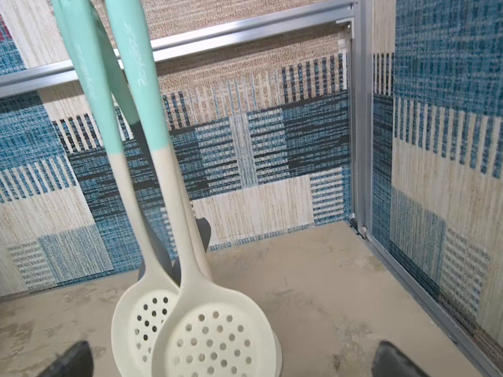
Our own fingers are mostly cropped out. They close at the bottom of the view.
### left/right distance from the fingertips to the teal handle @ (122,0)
Left by 6.8 cm

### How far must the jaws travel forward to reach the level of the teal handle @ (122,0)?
13.7 cm

